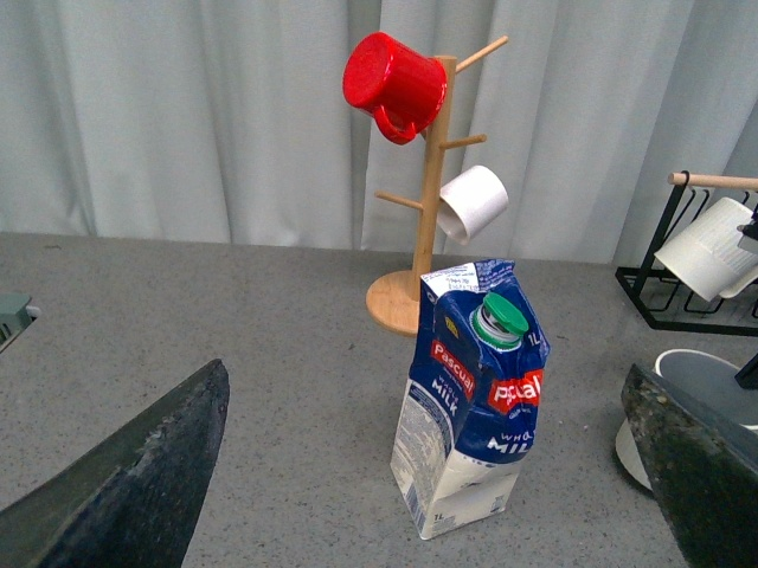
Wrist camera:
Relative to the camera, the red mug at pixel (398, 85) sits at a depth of 40 centimetres.
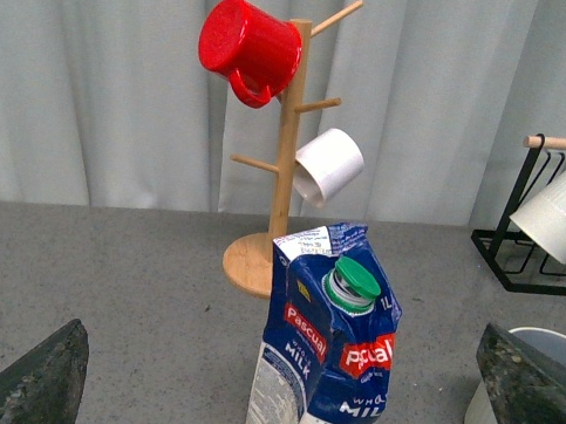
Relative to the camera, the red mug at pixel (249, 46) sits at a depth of 39 centimetres.
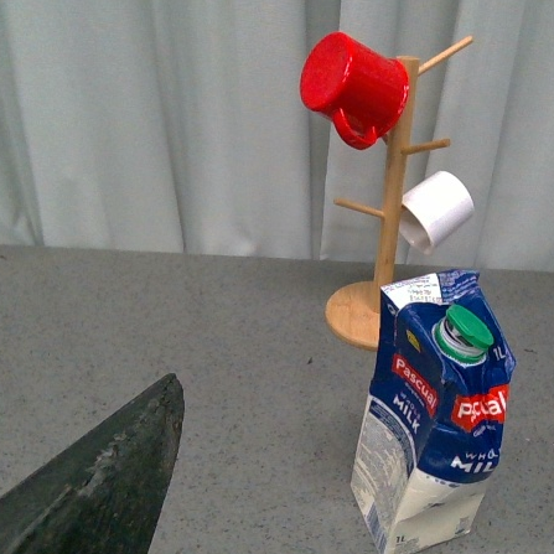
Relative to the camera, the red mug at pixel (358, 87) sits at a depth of 40 centimetres.
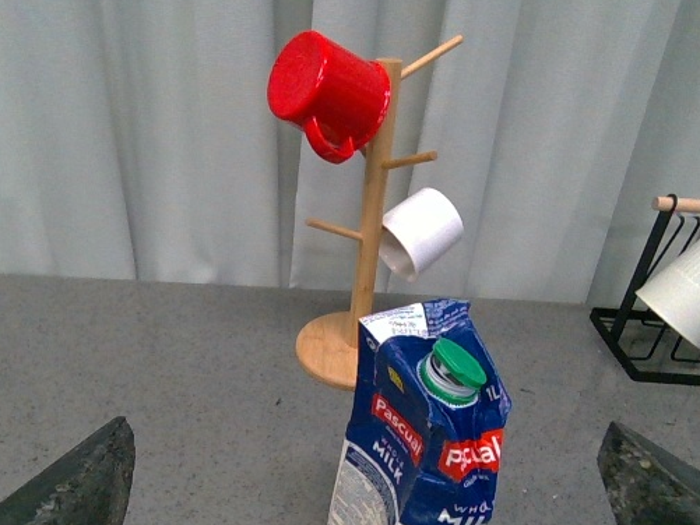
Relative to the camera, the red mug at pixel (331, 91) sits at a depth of 39 centimetres.
